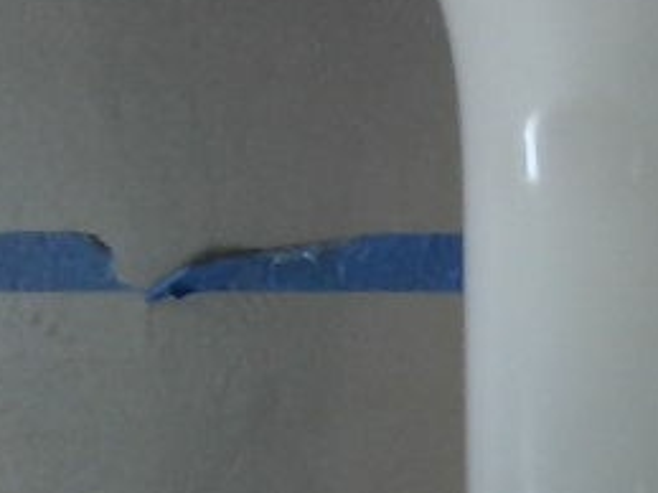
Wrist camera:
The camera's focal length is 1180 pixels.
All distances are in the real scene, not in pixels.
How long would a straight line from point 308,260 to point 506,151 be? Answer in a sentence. The Euclidean distance from point 308,260 to point 506,151 measures 0.071m.
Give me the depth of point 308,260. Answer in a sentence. From where the picture was taken, point 308,260 is about 0.188m away.
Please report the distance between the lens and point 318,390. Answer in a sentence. Point 318,390 has a depth from the camera of 0.196m.
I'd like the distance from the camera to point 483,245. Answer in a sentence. Point 483,245 has a depth from the camera of 0.125m.
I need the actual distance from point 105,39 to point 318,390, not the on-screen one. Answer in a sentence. The distance of point 105,39 from point 318,390 is about 0.063m.
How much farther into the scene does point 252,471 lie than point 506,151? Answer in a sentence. The depth offset of point 252,471 relative to point 506,151 is 0.081m.
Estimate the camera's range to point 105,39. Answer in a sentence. Point 105,39 sits 0.180m from the camera.
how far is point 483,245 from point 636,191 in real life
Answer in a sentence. The direct distance between point 636,191 and point 483,245 works out to 0.017m.
